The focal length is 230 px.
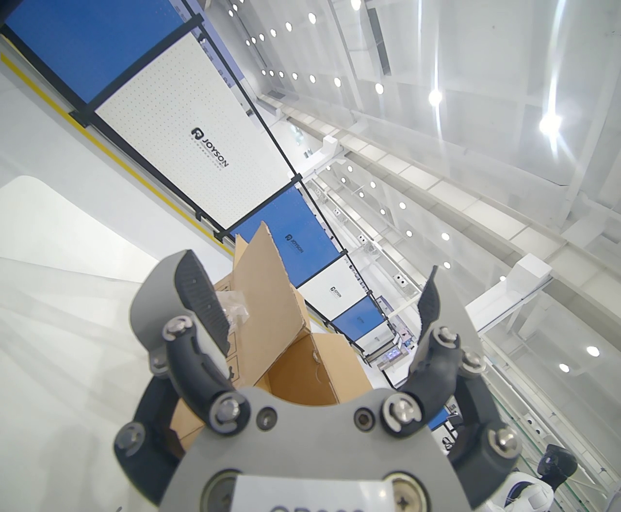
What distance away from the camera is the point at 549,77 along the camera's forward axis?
3.40 meters

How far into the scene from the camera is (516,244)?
508.8cm

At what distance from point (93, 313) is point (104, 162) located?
190.3cm

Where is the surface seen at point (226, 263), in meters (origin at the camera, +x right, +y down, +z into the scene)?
(-0.933, 0.073, 2.422)

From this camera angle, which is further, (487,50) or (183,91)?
(487,50)

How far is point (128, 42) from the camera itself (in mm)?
1457

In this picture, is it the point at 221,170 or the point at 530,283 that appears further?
the point at 530,283

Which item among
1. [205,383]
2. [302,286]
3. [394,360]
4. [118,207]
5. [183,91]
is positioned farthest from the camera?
[394,360]

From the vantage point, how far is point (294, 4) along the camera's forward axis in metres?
6.32

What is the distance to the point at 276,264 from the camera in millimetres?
345

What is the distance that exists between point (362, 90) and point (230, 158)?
652.6cm

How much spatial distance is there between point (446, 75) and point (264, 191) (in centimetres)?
520.5

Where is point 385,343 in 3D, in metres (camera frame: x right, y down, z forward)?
(1.809, 2.249, 5.951)

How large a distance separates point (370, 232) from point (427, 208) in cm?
201.4

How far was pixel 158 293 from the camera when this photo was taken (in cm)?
8.2

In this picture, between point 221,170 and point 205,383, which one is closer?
point 205,383

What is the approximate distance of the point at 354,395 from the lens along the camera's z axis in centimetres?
54.5

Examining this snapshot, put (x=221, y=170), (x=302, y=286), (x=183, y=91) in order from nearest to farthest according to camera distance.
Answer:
(x=183, y=91) < (x=221, y=170) < (x=302, y=286)

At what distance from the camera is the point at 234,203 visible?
2483mm

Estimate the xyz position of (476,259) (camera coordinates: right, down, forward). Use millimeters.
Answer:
(4536, 91, 6460)

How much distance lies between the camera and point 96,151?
1.57 m

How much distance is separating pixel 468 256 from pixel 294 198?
241.30 inches

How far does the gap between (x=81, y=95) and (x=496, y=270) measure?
810.0 centimetres
